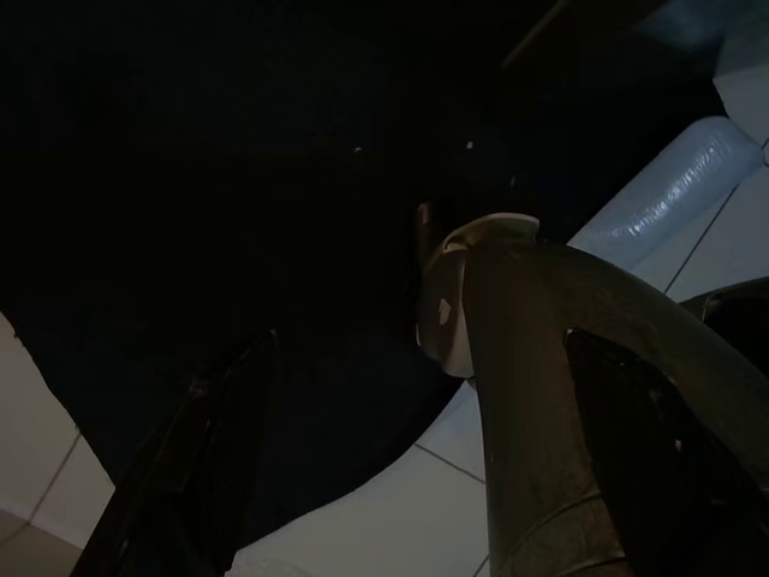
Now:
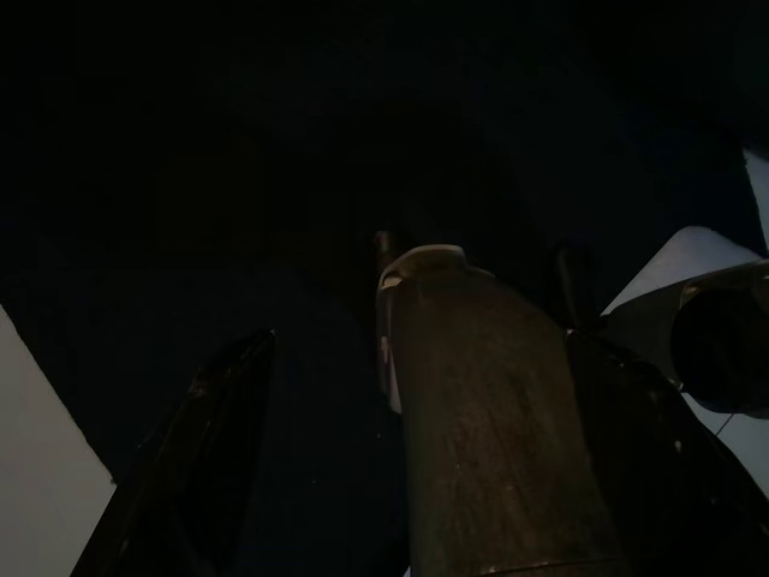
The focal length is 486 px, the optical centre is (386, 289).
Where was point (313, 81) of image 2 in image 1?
out of view
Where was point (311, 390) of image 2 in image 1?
[225, 204]
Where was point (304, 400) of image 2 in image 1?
[217, 215]
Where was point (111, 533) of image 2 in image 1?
on the gripper
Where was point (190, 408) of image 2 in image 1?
on the gripper
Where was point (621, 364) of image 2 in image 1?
on the gripper
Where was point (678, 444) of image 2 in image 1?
on the gripper
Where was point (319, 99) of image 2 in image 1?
out of view
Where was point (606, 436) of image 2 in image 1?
on the gripper
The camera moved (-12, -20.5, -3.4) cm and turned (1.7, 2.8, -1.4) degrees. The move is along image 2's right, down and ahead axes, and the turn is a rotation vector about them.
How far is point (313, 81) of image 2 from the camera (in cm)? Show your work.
Same point in image 1: out of view, so can't triangulate
Depth by eye ≈ 56.6 cm
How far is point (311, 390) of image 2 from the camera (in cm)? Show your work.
Same point in image 1: (225, 204)
Lens distortion: small
Corrected for the turn = (225, 204) rotated by (-1.7, -2.8, 1.4) degrees = (201, 213)
Parallax in y = 213 − 390 = -177 px
Pixels from centre = 213 − 289 = -76 px
Depth = (focal length × move down − pixels from centre × move ahead) / parallax = (486 × (-20.5) − (-76) × (-3.4)) / (-177) = (-9963 − 258.4) / (-177) = -10221.4 / (-177) = 57.7 cm
